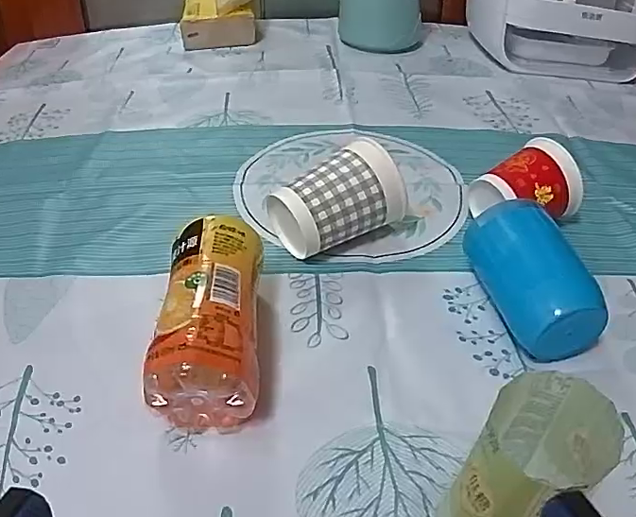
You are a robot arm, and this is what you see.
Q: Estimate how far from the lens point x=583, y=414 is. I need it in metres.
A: Around 0.21 m.
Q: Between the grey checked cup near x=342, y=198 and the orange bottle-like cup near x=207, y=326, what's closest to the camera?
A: Looks like the orange bottle-like cup.
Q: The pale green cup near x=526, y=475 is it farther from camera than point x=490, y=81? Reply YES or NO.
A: NO
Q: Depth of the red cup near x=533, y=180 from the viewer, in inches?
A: About 18 in.
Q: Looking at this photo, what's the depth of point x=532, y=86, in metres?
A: 0.73 m from the camera.
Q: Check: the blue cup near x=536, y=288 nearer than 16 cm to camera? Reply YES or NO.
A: NO
